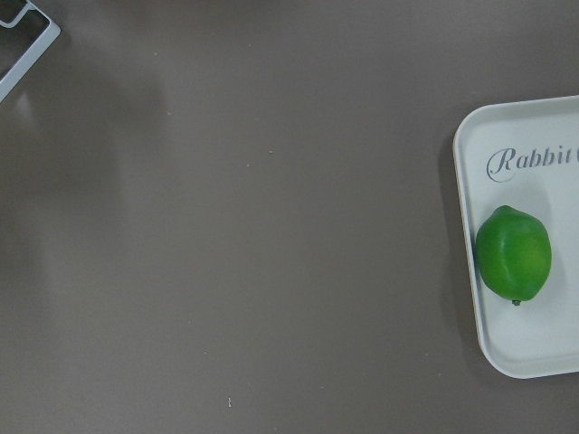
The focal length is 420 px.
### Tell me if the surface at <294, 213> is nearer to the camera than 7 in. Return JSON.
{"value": false}

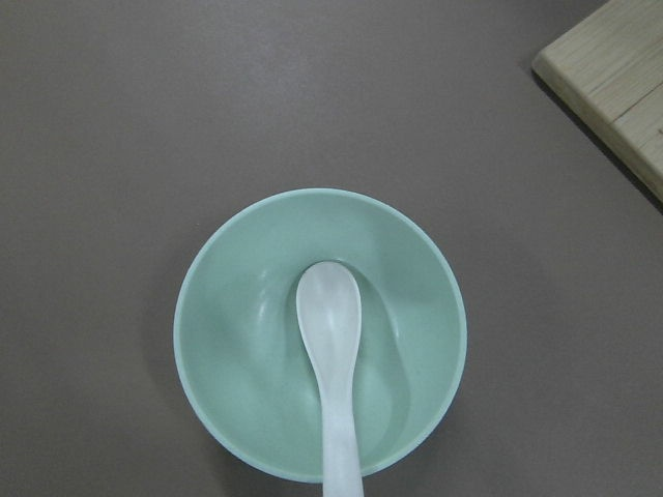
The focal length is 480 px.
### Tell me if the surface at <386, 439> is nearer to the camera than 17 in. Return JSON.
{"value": true}

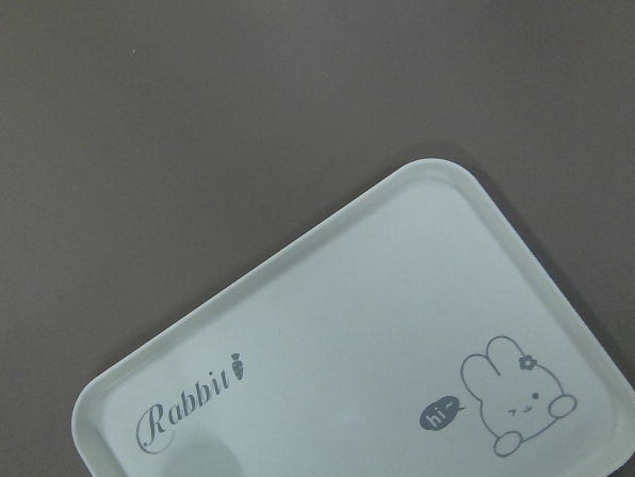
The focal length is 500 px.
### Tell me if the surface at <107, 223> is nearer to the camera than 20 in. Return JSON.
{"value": true}

